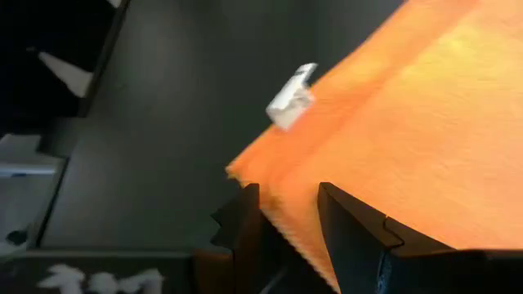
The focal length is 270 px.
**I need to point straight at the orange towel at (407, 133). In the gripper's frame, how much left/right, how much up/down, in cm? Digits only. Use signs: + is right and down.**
[5.0, -2.3]

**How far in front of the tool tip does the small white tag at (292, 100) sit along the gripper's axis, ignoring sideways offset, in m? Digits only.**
0.026

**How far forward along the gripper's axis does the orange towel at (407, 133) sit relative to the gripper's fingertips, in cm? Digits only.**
1.1

